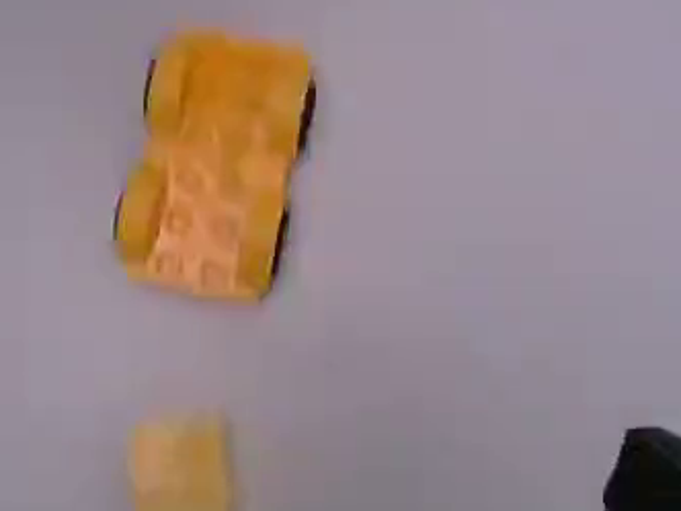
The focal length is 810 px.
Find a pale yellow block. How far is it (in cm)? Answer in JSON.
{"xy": [181, 473], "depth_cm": 26.8}
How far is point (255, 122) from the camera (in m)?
0.277
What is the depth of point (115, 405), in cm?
29.1
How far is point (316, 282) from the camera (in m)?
0.293
